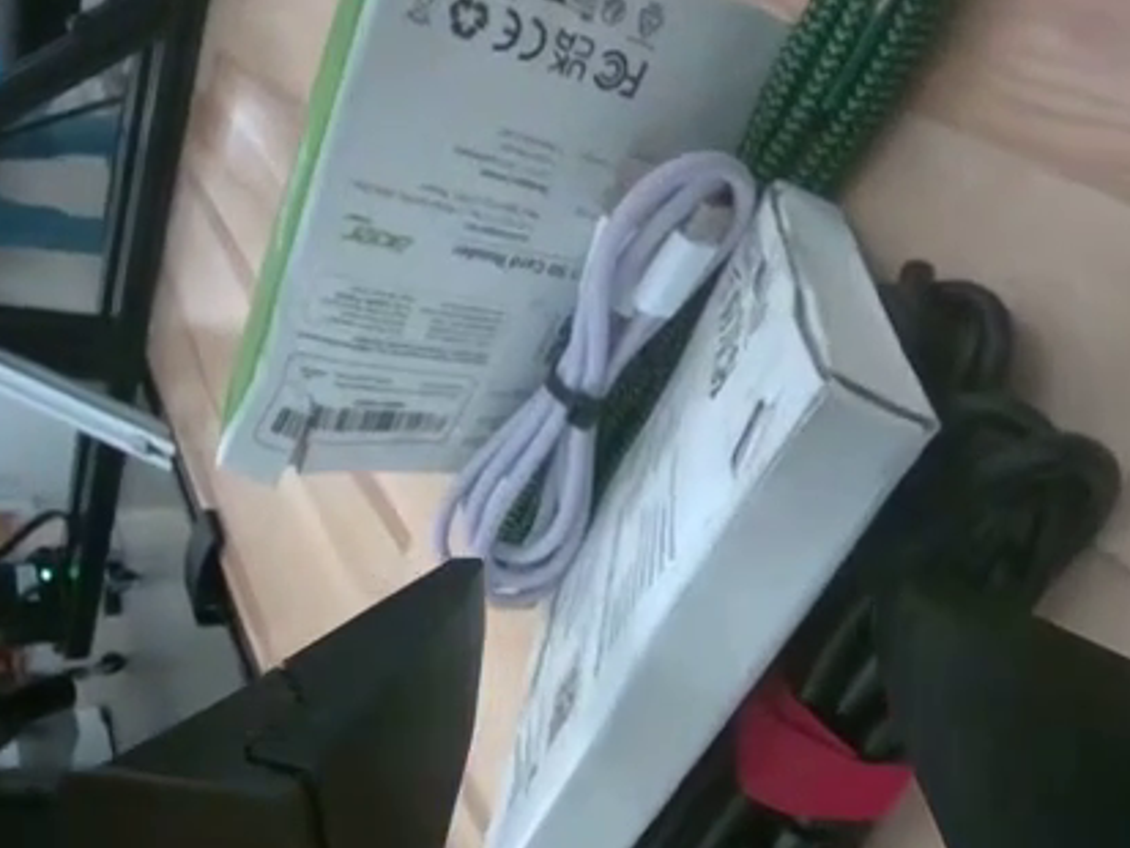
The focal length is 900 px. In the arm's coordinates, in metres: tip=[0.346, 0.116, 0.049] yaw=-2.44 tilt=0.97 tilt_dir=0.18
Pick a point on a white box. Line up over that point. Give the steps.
White box: at (718, 501)
Going straight down, the gripper lands at: (684, 589)
Offset right in the picture ≈ 0.003 m
Offset up in the picture ≈ 0.011 m
Picture right, in the arm's axes = (cos(yaw), sin(yaw)) = (cos(-2.44), sin(-2.44)) = (-0.764, -0.645)
Picture up, in the arm's axes = (-sin(yaw), cos(yaw)) = (0.645, -0.764)
Move = offset right × picture right + offset up × picture up = 0.003 × (-0.764, -0.645) + 0.011 × (0.645, -0.764) = (0.005, -0.010) m
Goal = tip + move = (0.346, 0.116) + (0.005, -0.010) = (0.351, 0.106) m
Length of the move = √(0.005² + (-0.010)²) = 0.011 m
Lined up to begin with (within 0.02 m)? 0.011 < 0.02, so yes
